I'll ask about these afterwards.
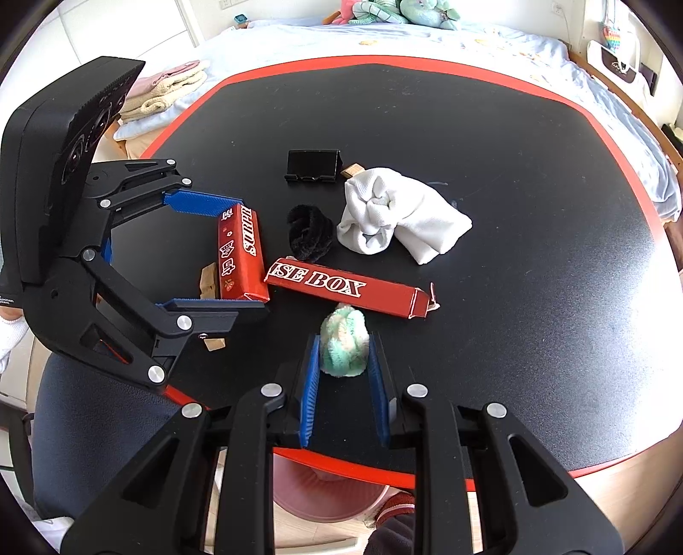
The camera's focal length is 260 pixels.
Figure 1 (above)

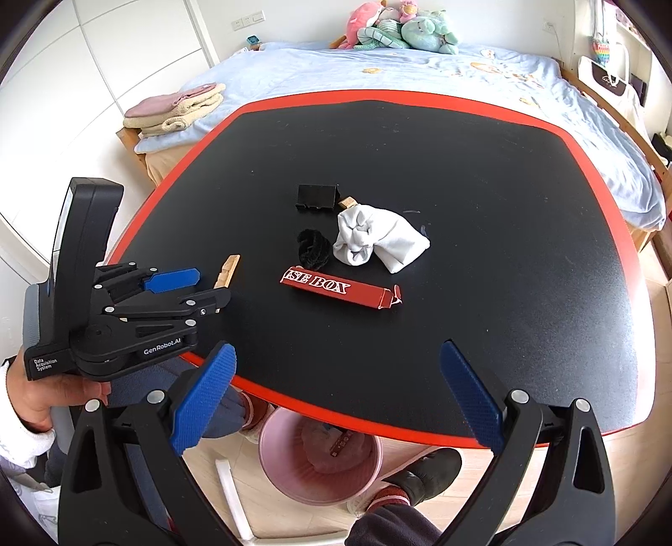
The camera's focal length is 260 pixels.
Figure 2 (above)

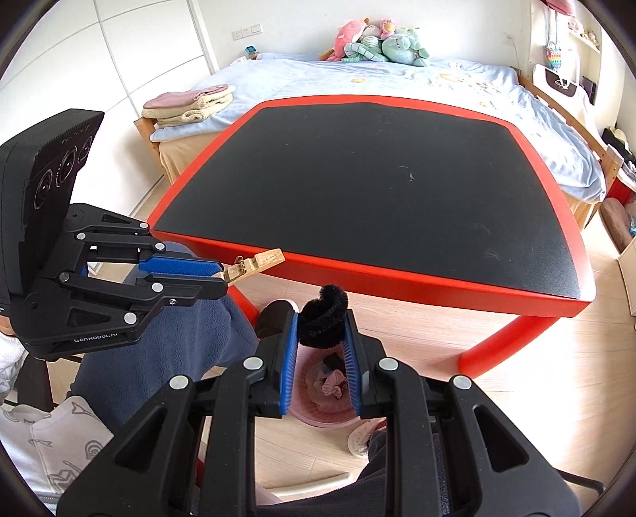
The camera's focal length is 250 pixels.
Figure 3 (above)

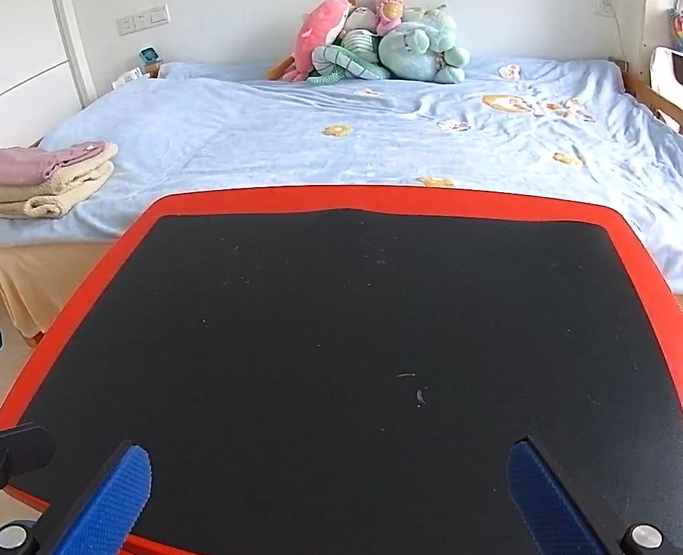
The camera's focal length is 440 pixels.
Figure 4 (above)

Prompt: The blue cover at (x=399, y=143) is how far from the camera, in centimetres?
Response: 91.3

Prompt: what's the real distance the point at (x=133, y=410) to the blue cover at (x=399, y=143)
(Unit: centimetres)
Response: 75.4

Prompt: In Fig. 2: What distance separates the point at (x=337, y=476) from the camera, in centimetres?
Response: 42.7

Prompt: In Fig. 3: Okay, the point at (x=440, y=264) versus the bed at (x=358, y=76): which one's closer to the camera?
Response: point at (x=440, y=264)

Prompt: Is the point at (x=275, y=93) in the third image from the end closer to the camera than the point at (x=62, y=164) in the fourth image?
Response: Yes

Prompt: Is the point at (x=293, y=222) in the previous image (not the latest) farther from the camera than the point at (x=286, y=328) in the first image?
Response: Yes

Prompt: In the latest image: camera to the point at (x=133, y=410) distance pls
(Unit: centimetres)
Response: 35.6

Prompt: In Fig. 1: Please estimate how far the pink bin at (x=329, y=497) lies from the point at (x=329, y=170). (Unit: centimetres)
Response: 49.5

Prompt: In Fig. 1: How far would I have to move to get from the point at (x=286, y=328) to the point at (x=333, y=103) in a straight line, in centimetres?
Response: 24.3

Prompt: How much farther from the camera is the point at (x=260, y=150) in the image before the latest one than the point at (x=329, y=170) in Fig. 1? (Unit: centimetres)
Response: 23.8

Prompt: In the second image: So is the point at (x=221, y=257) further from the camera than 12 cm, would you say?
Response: Yes

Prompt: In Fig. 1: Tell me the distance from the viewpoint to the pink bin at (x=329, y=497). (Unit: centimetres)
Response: 34.2

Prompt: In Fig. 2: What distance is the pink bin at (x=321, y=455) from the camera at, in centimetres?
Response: 48.4

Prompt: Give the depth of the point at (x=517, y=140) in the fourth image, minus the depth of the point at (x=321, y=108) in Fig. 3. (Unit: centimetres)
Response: 43.1

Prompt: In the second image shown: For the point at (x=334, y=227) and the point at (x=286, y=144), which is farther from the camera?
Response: point at (x=286, y=144)

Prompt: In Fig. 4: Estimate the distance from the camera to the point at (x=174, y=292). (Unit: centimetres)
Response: 48.2

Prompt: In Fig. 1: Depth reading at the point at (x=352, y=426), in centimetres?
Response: 11.1

